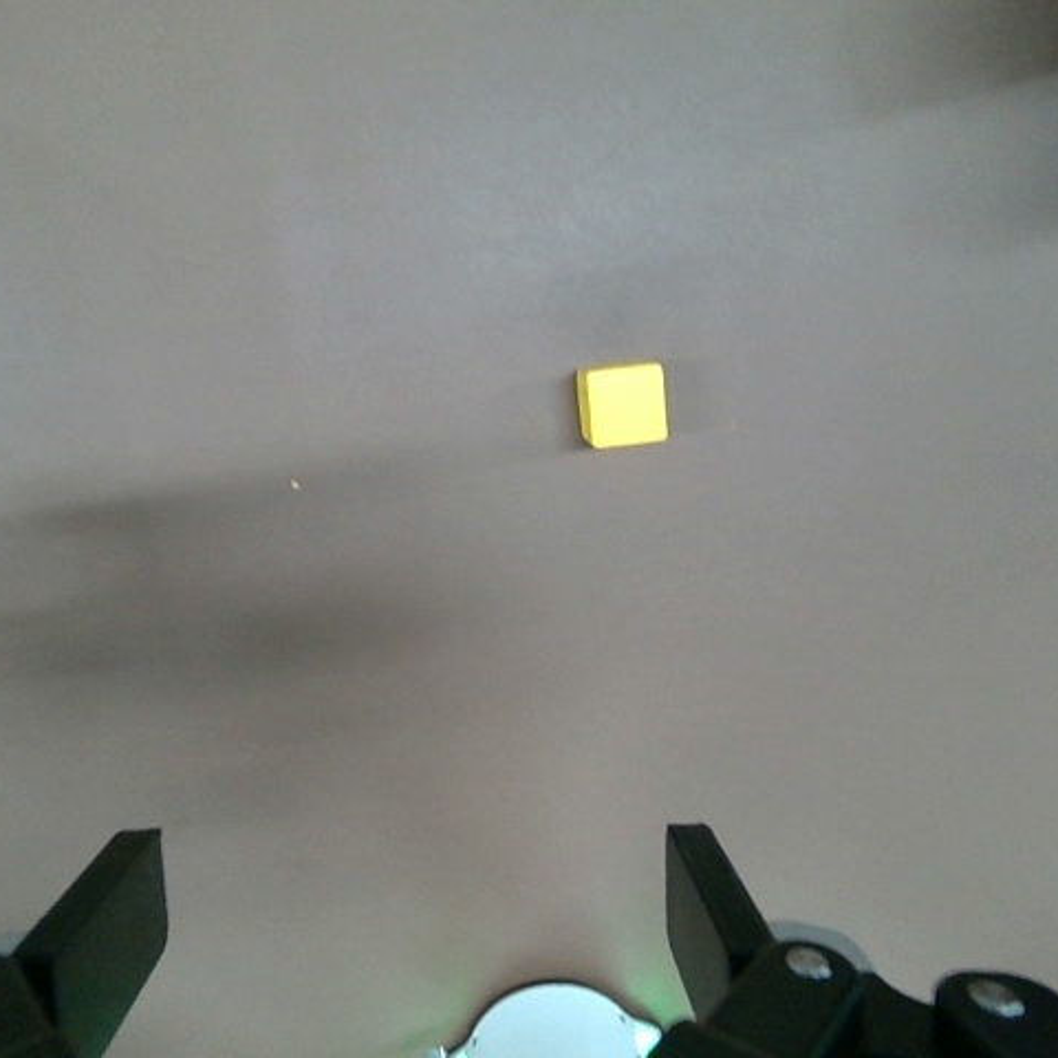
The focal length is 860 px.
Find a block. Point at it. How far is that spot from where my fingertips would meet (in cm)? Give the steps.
Where the fingertips would meet: pixel (416, 843), depth ≈ 16.4 cm
Block: pixel (620, 406), depth ≈ 55.0 cm
Ahead = object depth − fingertip depth = 55.0 − 16.4 = 38.6 cm
Right of the fingertips ≈ 10.6 cm
Down from the fingertips ≈ -14.1 cm
Distance = √(ahead² + right² + down²) = √(38.6² + 10.6² + (-14.1)²) = 42.4 cm
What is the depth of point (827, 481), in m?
0.617
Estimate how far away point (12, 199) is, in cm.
55.8
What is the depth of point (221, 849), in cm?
67.8
